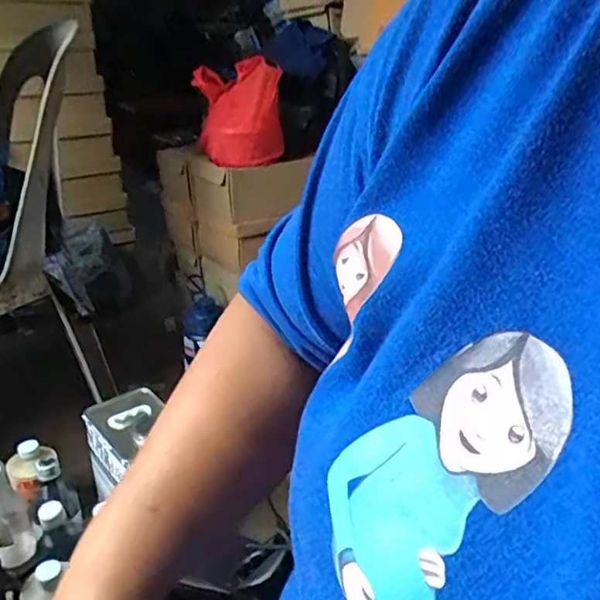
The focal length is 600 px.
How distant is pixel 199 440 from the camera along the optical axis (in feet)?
1.044

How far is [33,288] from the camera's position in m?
0.944

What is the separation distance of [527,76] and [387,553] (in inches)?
5.87

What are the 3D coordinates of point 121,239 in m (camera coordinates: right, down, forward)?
(-0.592, -0.201, 1.973)

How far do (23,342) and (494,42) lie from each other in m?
1.452

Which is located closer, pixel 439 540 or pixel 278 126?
pixel 439 540

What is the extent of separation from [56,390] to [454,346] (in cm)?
145.3

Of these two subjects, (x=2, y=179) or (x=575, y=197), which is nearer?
(x=575, y=197)

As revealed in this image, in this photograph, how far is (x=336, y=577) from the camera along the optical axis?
176 millimetres

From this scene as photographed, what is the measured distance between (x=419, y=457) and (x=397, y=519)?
19 millimetres

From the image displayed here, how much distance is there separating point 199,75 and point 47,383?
831mm

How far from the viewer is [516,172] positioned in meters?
0.183

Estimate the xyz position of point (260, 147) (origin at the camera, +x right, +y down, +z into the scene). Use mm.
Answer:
(-73, -284, 1111)

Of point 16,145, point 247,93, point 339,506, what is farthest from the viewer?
point 16,145

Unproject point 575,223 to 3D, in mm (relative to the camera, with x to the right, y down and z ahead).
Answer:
(76, -21, 165)

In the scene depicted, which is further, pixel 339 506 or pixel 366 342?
pixel 366 342

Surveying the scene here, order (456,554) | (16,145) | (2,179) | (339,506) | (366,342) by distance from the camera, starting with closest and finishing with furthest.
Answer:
(456,554), (339,506), (366,342), (2,179), (16,145)

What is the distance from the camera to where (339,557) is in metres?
0.178

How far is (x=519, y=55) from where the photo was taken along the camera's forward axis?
189mm

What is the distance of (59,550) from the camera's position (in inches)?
30.51

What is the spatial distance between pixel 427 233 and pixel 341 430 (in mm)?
75

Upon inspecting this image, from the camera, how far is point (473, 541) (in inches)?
6.15

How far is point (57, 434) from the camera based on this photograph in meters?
1.453
